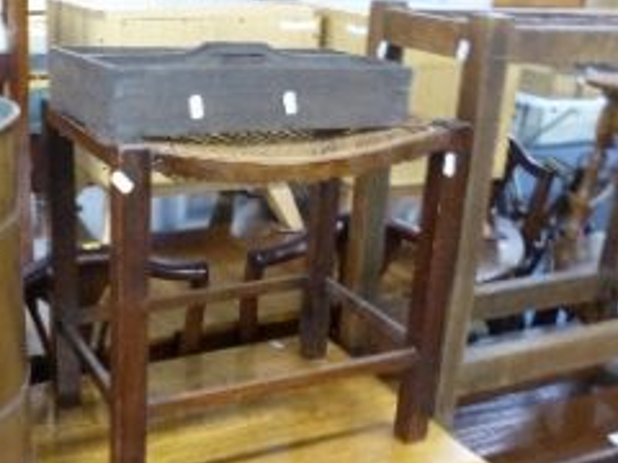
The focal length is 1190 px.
How much distance lies between the spot at (318, 402) and the cardboard box at (184, 21), point to point? Report lengths in feet. Answer: 3.1 feet.
please estimate depth for the spot at (114, 127)
Report lengths in feet. Answer: 3.4 feet.
Find the depth of the spot at (266, 448). Report lengths in feet. Answer: 4.1 feet.
For this image, determine the depth of the dark stained tray. Report lengths in feet. Answer: 3.5 feet.
Depth difference? the cardboard box at (184, 21) vs. the spot at (318, 402). Report lengths in feet. Answer: 2.4 feet.
